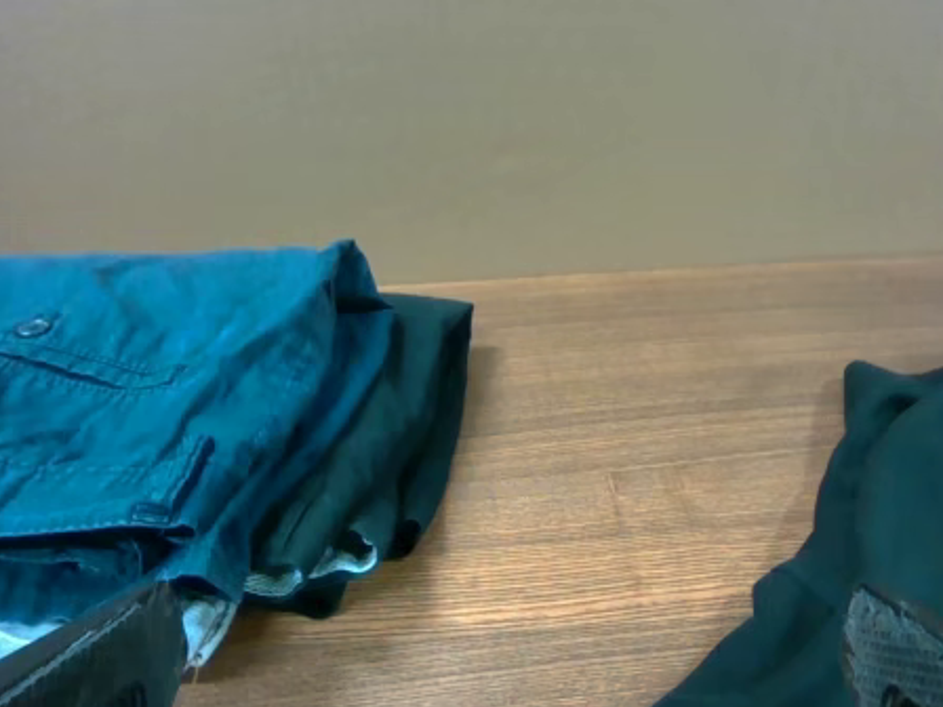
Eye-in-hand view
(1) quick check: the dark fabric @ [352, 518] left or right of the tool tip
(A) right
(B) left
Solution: B
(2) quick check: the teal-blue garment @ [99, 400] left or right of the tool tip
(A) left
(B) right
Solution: A
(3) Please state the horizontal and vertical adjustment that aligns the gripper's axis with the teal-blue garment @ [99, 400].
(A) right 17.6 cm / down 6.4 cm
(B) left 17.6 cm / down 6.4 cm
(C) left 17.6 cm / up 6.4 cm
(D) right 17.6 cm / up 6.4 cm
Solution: B
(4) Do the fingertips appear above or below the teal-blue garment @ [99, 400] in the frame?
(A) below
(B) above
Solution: A
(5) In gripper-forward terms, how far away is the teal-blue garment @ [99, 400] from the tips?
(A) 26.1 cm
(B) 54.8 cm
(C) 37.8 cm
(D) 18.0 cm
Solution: D
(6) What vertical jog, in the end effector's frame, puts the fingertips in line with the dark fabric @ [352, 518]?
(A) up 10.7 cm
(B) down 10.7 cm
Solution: B
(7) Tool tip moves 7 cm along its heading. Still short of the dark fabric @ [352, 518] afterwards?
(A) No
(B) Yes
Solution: B
